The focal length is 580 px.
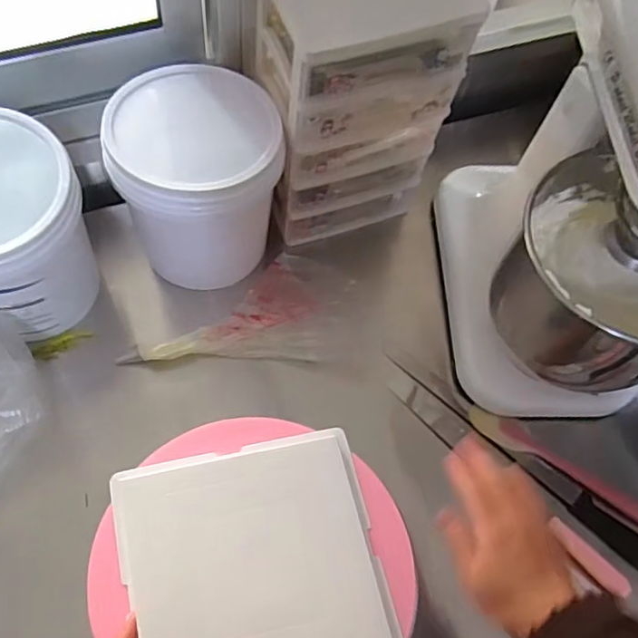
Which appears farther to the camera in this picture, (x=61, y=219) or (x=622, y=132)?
(x=61, y=219)

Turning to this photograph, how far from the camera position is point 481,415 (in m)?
0.716

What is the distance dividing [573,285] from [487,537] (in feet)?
1.088

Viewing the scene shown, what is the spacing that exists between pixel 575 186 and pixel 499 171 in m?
0.160

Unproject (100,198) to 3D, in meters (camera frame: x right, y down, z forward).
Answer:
(-0.308, -0.167, 0.817)

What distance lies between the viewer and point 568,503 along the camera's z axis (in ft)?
2.220

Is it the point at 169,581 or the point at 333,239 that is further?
the point at 333,239

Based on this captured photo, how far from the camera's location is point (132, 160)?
25.31 inches

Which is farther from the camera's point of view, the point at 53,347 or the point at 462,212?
the point at 462,212

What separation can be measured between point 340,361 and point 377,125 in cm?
27.7

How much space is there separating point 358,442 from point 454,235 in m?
0.327

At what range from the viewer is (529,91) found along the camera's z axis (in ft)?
3.069

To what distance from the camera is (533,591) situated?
0.423 m

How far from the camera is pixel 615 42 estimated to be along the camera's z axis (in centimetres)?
57.0

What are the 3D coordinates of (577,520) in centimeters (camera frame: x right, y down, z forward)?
(29.8, 23.5, 66.7)

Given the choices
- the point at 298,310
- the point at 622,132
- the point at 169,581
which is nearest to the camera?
the point at 169,581

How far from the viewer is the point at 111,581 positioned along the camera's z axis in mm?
477

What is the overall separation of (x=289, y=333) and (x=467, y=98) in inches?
19.63

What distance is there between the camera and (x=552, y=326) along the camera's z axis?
2.168 ft

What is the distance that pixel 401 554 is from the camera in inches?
20.41

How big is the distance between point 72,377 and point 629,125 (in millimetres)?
727

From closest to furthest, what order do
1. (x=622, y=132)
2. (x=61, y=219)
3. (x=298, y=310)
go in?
(x=622, y=132) → (x=61, y=219) → (x=298, y=310)

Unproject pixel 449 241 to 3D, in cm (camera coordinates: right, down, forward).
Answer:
(17.6, -10.1, 82.5)
